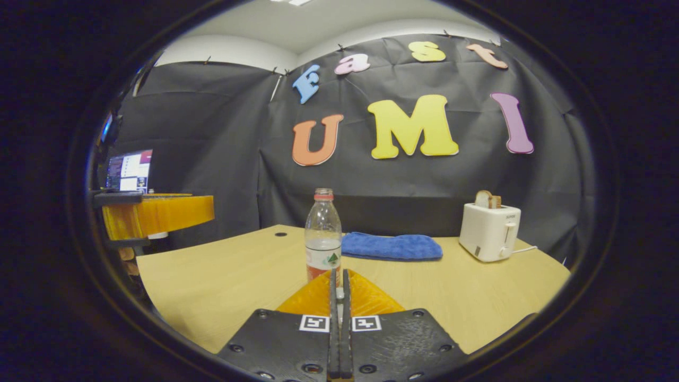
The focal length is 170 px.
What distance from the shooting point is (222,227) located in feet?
2.92

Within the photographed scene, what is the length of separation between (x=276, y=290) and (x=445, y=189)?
0.67 m

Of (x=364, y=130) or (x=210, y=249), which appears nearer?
(x=210, y=249)

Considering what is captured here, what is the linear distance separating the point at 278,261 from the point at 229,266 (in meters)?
0.15

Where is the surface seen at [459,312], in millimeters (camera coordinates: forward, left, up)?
(181, -204, -200)

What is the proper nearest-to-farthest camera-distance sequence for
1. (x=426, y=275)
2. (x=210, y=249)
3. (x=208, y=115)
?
(x=426, y=275) → (x=210, y=249) → (x=208, y=115)

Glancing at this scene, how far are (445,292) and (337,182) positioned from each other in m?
0.70

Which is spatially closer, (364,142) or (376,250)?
(376,250)

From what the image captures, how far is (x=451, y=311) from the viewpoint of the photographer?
0.19m

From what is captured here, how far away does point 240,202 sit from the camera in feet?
3.00

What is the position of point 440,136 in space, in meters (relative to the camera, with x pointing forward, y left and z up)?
(0.552, -0.412, 0.318)

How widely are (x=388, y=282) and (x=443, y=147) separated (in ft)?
1.92

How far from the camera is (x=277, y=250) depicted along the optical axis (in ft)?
1.81

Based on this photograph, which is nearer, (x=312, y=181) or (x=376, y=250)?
(x=376, y=250)

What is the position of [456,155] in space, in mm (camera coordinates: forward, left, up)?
(531, -461, 226)

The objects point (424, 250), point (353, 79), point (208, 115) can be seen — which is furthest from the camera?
point (208, 115)

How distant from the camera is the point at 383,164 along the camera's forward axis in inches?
28.07

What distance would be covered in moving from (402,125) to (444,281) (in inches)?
26.50

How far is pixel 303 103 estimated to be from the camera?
897 mm

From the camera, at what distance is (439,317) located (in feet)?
0.62

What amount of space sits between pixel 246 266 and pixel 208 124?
1.15 m

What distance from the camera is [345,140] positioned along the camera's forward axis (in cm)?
79.4

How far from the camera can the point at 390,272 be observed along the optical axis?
0.38 metres
